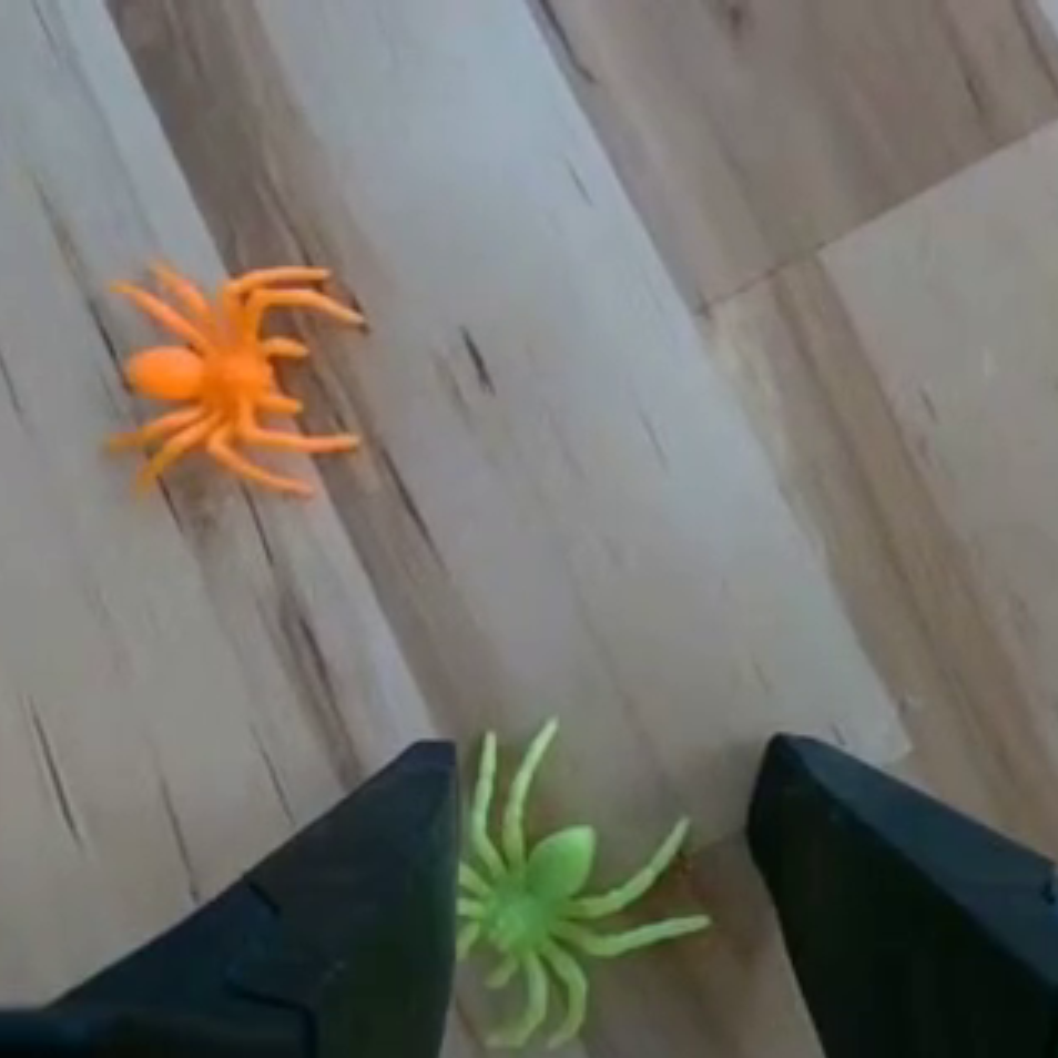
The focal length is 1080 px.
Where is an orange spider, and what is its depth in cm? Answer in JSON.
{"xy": [227, 377], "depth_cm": 9.8}
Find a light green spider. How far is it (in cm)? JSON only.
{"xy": [550, 899], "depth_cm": 9.4}
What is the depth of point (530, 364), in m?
0.093
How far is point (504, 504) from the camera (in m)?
0.094
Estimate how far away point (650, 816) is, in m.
0.092
